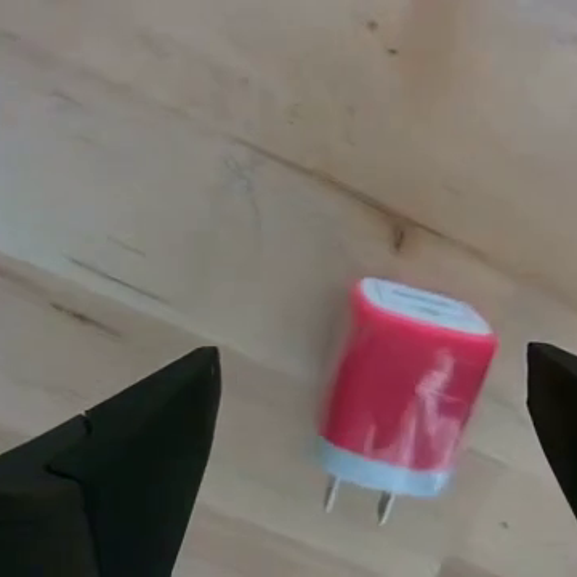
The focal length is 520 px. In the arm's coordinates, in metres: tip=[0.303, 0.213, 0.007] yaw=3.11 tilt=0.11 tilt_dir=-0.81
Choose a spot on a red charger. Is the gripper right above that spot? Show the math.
Red charger: pixel (403, 393)
Where the gripper would land: (386, 372)
Gap right in the picture ≈ 0.003 m
Gap up in the picture ≈ -0.001 m
Picture right, in the arm's axes = (cos(yaw), sin(yaw)) = (cos(3.11), sin(3.11)) = (-1.000, 0.032)
Picture up, in the arm's axes = (-sin(yaw), cos(yaw)) = (-0.032, -1.000)
Move = gap right * picture right + gap up * picture up = 0.003 * (-1.000, 0.032) + (-0.001) * (-0.032, -1.000) = (-0.003, 0.001) m
New position = tip + move = (0.303, 0.213) + (-0.003, 0.001) = (0.300, 0.214) m
Length of the move = sqrt((-0.003)^2 + 0.001^2) = 0.003 m
Lined up (within 0.02 m)? 0.003 < 0.02, so yes
